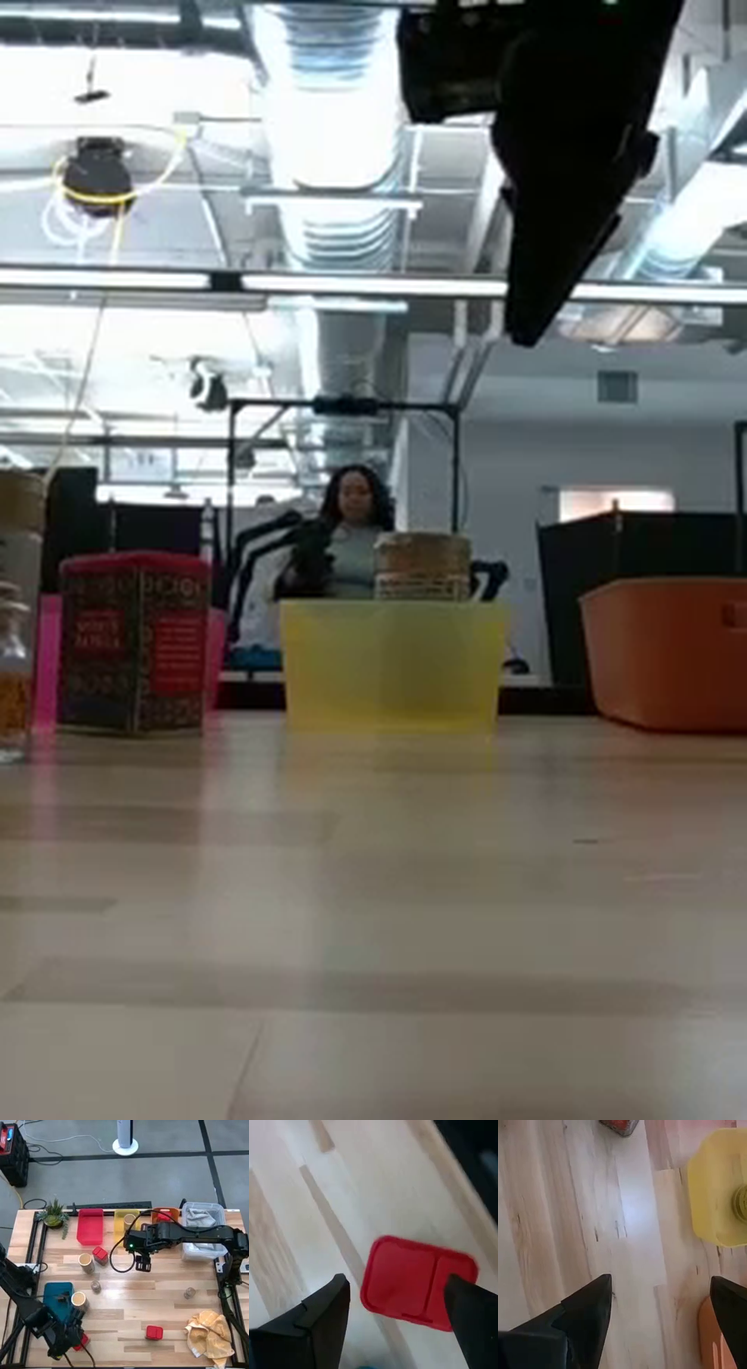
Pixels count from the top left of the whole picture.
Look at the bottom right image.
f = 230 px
To get my fingers lined up with the translucent yellow plastic tray @ 721,1196, which way and how far do I move sideways?
100 millimeters right
The translucent yellow plastic tray @ 721,1196: still ahead of the fingertips after they advance 500 millimeters in the direction they face?
nope
up or down in the cam view to aim at the translucent yellow plastic tray @ 721,1196
up
